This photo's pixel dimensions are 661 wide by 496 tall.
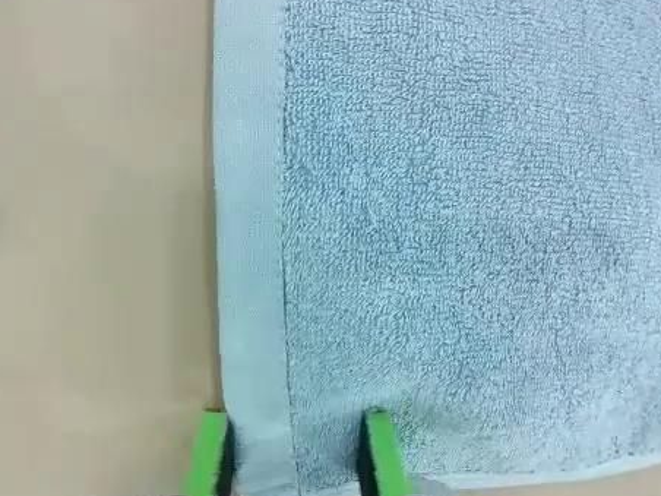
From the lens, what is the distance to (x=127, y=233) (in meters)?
0.134

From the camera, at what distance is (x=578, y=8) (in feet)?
0.443

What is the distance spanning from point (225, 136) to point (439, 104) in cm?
5.7

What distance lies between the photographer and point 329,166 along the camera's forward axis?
13.6 centimetres

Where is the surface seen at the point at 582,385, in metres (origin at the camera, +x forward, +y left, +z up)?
(0.158, -0.085, -0.044)

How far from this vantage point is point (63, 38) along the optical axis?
0.400 feet

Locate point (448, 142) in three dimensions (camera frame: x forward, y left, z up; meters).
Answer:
(0.138, -0.032, 0.029)

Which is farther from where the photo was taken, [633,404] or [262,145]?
[633,404]

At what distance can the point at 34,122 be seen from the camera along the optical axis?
0.125 m

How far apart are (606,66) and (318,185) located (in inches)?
3.76

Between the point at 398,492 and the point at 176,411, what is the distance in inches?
2.85

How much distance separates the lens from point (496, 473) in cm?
16.0

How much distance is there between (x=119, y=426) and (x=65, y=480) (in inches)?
1.24

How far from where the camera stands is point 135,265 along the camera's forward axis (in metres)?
0.135

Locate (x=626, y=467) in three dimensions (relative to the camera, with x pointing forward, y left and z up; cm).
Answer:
(16.8, -11.6, -8.1)

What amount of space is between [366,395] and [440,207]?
0.190 feet

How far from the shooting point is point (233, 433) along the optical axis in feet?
0.463

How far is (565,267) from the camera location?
14.9cm

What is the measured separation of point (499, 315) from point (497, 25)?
3.27 inches

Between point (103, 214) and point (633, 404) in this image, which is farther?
point (633, 404)
